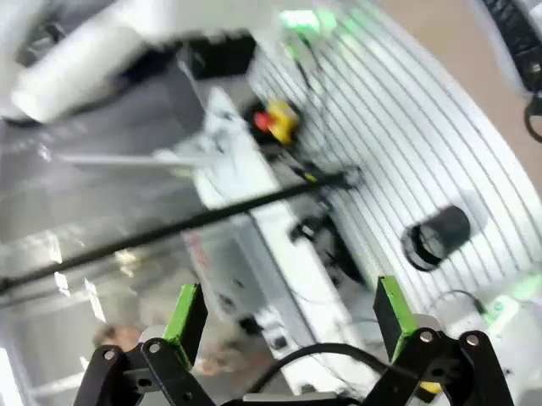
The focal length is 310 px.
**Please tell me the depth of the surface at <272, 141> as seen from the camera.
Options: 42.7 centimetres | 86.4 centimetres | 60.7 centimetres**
86.4 centimetres

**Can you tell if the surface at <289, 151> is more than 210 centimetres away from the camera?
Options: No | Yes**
No

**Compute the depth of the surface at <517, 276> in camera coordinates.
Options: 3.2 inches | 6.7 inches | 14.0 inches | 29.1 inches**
14.0 inches

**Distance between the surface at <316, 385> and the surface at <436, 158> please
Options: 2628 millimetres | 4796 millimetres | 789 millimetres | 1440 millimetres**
789 millimetres

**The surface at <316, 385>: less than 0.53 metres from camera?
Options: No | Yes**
No

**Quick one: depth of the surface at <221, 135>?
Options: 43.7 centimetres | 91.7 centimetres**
91.7 centimetres

